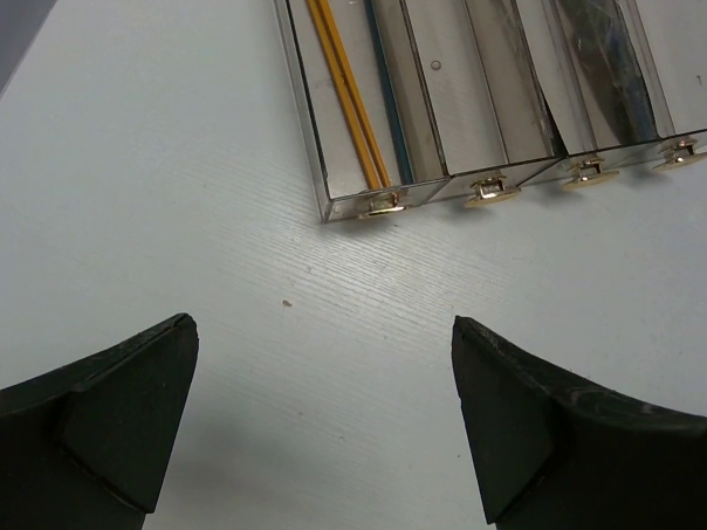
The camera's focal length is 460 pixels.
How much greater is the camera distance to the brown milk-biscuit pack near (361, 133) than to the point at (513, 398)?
not in this picture
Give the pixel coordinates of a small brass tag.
(383, 204)
